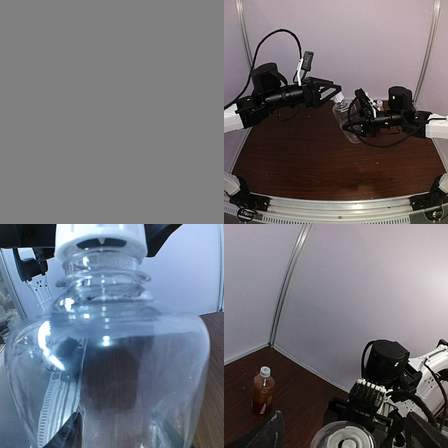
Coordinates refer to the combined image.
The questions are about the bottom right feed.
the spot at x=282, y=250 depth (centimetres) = 64.8
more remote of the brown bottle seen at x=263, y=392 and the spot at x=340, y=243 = spot at x=340, y=243
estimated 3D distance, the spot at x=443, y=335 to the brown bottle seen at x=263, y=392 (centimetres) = 72.4
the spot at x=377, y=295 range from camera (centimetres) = 64.5
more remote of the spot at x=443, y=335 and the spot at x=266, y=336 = spot at x=266, y=336
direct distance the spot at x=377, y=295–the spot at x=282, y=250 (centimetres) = 49.8
